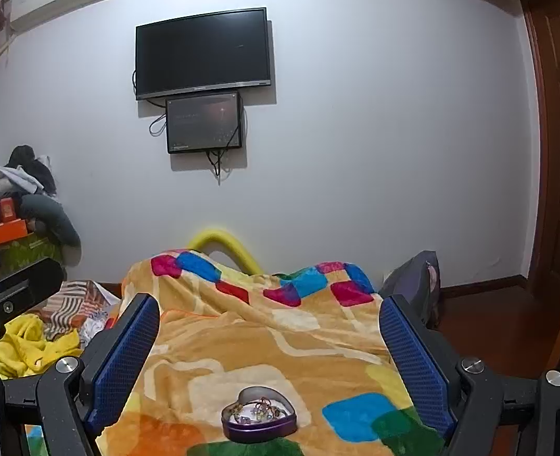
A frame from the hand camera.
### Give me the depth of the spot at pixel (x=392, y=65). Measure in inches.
~60.0 inches

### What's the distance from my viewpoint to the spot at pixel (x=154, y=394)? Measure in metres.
~0.440 metres

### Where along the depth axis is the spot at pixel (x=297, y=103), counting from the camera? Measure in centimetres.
~158.1 centimetres

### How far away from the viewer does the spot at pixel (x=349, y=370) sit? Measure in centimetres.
~51.1 centimetres

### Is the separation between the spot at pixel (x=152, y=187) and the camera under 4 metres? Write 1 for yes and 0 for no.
1

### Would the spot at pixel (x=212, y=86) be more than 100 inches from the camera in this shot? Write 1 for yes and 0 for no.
0

